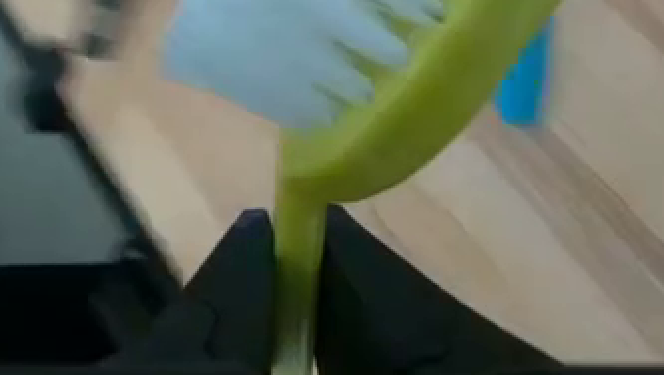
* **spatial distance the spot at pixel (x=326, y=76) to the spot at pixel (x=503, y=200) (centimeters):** 16
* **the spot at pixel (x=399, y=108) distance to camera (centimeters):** 8
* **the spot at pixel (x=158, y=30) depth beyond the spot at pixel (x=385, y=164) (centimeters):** 22
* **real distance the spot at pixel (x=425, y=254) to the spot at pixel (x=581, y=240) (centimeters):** 5
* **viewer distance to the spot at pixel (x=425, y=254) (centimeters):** 25
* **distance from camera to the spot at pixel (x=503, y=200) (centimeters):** 23
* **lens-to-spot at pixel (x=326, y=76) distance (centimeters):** 8
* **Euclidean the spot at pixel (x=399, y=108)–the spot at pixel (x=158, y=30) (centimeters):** 25
